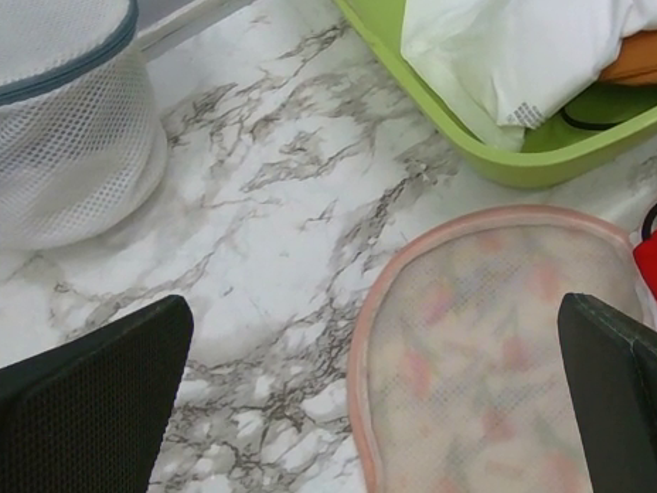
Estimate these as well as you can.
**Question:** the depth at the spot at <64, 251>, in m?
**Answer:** It's roughly 0.485 metres from the lens.

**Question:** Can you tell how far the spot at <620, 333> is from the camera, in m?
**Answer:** Roughly 0.107 metres.

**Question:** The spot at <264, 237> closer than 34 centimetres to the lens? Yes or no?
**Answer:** No.

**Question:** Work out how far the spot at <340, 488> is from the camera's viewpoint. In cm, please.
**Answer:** It's 36.7 centimetres away.

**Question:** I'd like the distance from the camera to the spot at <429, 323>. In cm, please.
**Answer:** Depth: 39.0 centimetres.

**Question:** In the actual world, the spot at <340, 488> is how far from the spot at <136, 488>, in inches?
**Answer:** The distance is about 10.4 inches.

